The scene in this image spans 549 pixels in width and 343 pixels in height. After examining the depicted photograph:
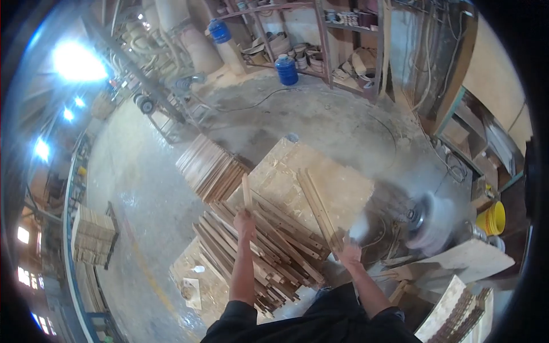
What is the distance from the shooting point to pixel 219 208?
83.0 cm

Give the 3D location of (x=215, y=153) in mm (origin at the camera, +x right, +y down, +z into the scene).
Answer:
(-479, -245, 1513)

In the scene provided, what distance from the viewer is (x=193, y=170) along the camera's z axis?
1545 mm

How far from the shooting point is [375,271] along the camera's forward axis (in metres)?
1.149

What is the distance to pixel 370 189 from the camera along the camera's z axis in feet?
2.365

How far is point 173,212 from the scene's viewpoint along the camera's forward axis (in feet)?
6.372

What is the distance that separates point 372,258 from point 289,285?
0.997m

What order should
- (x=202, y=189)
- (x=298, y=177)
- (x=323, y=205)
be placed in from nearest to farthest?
(x=323, y=205) → (x=298, y=177) → (x=202, y=189)

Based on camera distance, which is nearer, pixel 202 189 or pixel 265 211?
pixel 265 211

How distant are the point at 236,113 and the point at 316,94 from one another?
3.683 ft

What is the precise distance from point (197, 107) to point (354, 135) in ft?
8.124

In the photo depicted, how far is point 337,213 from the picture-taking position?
0.734 meters

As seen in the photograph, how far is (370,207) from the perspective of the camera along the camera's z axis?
4.359 feet

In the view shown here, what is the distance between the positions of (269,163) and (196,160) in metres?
0.938

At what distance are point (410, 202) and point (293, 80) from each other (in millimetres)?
2123

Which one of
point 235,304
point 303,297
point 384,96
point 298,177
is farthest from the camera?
point 384,96

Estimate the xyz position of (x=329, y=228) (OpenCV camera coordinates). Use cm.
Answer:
(25.9, 20.4, 70.6)

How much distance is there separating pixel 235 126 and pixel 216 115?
48.1 centimetres

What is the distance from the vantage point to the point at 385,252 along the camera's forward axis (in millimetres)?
1134

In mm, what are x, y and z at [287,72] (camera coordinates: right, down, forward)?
(243, -1490, 2077)

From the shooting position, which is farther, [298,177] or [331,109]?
[331,109]

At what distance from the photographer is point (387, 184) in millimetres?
1376

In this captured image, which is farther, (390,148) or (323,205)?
(390,148)
